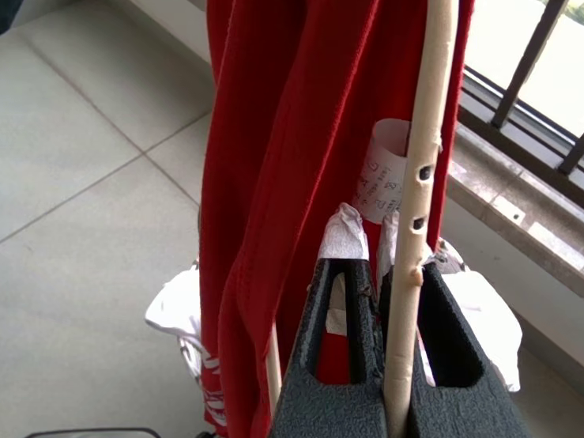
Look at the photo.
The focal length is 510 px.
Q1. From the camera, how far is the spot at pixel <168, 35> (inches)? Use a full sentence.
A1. As far as I can tell, the spot at pixel <168, 35> is 53.2 inches from the camera.

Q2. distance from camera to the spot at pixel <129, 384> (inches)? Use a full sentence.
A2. The spot at pixel <129, 384> is at a depth of 36.2 inches.

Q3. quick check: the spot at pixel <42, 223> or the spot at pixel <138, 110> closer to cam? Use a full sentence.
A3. Of the spot at pixel <42, 223> and the spot at pixel <138, 110>, the lower depth value goes to the spot at pixel <42, 223>.

